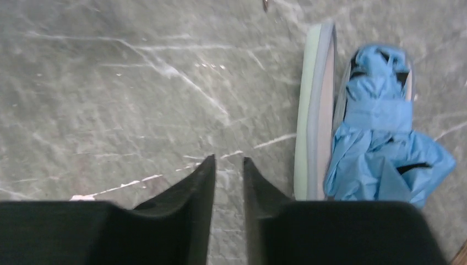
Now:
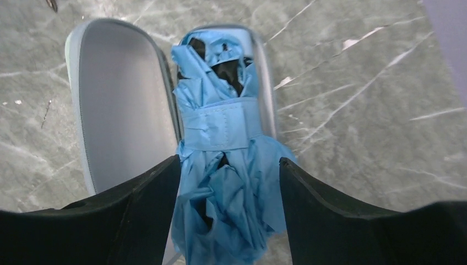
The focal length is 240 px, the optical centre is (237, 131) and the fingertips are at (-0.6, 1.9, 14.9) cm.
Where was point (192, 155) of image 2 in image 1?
[358, 132]
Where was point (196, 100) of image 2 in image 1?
[375, 93]
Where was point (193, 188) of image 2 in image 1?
[360, 155]
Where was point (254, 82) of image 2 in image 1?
[407, 92]
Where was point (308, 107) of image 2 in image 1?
[426, 123]
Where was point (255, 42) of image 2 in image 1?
[407, 63]
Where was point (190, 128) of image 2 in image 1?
[361, 112]
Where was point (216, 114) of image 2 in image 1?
[390, 106]
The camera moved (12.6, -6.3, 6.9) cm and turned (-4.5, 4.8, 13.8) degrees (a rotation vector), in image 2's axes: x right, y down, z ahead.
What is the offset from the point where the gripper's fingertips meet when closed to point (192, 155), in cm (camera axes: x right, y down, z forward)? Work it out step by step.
Same point in image 1: (358, 132)
Lens distortion: small
Without the rotation = (358, 132) rotated by (4.5, -4.8, -13.8) degrees = (329, 88)
Parallax in x = 329 − 192 = 137 px
Pixels from centre = 329 − 237 = 92 px
Depth = (focal length × move right − pixels from centre × move ahead) / parallax = (240 × 12.6 − 92 × 6.9) / 137 = (3024 − 634.8) / 137 = 2389.2 / 137 = 17.4 cm
Right of the camera = (x − centre x) × depth / focal length = (192 − 237) × 17.4 / 240 = -3.3 cm
Down from the camera = (y − centre y) × depth / focal length = (155 − 131) × 17.4 / 240 = 1.7 cm
From the fingertips = (right, down, depth) − fingertips = (-3.3, 1.7, 17.4) − (-0.6, 1.9, 14.9) = (-2.7, -0.2, 2.5) cm
Would the fingertips close on that exact spot? no
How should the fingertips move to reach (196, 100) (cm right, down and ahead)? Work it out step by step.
Same point in image 1: (375, 93)
Lens distortion: small
Without the rotation = (375, 93) rotated by (4.5, -4.8, -13.8) degrees = (337, 47)
Parallax in x = 337 − 196 = 141 px
Pixels from centre = 337 − 237 = 100 px
Depth = (focal length × move right − pixels from centre × move ahead) / parallax = (240 × 12.6 − 100 × 6.9) / 141 = (3024 − 690) / 141 = 2334 / 141 = 16.6 cm
Right of the camera = (x − centre x) × depth / focal length = (196 − 237) × 16.6 / 240 = -2.8 cm
Down from the camera = (y − centre y) × depth / focal length = (100 − 131) × 16.6 / 240 = -2.1 cm
From the fingertips = (right, down, depth) − fingertips = (-2.8, -2.1, 16.6) − (-0.6, 1.9, 14.9) = (-2.2, -4.0, 1.7) cm
Would the fingertips close on that exact spot? no
